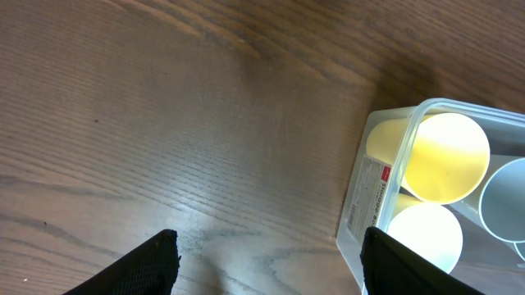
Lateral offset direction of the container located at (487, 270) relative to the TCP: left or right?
Right
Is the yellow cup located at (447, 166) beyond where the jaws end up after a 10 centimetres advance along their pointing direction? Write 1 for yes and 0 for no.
1
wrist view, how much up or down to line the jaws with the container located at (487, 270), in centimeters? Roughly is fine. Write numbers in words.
Twenty-two centimetres down
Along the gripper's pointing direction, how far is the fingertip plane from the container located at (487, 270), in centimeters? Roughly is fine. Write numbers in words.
Seventeen centimetres
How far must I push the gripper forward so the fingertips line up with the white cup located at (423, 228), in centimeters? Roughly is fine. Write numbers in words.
Ten centimetres
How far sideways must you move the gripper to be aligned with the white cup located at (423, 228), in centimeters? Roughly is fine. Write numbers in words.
Thirteen centimetres right
